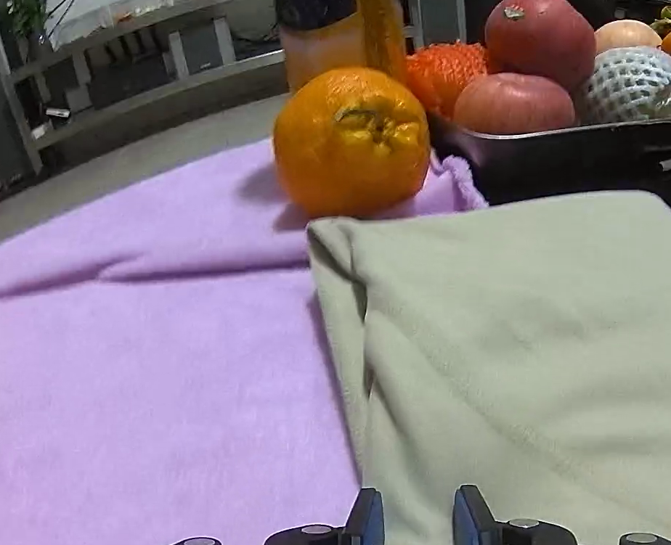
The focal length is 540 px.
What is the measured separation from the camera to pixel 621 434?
0.15 meters

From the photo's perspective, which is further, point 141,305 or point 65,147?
point 65,147

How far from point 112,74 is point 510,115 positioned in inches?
85.14

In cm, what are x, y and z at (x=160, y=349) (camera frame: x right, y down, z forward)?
(-9.4, 3.7, 27.7)

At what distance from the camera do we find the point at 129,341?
0.29 metres

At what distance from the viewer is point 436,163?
13.25 inches

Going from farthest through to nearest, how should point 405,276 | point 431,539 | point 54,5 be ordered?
point 54,5, point 405,276, point 431,539

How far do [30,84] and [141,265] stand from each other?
2178 millimetres

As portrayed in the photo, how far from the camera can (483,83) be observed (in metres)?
0.36

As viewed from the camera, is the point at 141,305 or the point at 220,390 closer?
the point at 220,390

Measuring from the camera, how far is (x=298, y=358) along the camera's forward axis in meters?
0.25

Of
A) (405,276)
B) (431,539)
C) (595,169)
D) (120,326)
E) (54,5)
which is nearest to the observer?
(431,539)

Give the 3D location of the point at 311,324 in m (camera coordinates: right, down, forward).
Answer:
(-0.012, 0.025, 0.268)

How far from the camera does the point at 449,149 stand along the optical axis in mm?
377

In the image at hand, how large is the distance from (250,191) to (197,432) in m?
0.24

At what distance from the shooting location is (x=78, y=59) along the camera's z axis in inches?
78.76

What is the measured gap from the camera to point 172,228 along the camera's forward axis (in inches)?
15.40

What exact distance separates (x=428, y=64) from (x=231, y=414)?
12.14 inches

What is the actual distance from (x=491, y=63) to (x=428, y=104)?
0.06 metres

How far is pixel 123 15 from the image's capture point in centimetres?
196.9

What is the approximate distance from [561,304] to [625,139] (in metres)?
0.23

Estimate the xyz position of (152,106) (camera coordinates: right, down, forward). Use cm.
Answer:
(-78.6, -72.8, 216.4)
